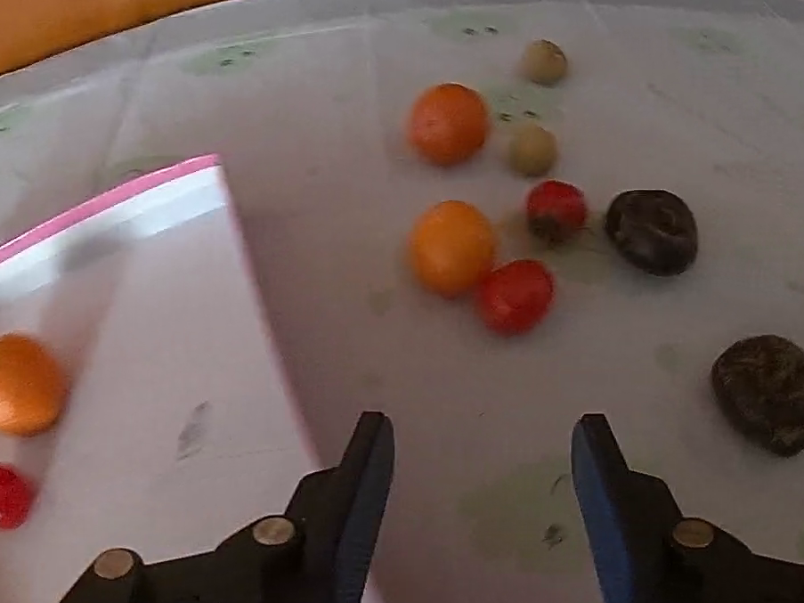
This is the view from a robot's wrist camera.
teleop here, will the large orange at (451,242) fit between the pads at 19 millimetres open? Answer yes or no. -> no
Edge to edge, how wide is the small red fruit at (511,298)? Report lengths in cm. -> 3.1 centimetres
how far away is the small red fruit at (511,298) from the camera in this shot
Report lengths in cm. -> 20.0 centimetres
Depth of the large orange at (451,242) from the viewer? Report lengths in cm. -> 20.4 centimetres
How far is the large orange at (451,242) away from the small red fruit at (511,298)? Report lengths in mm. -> 31 millimetres
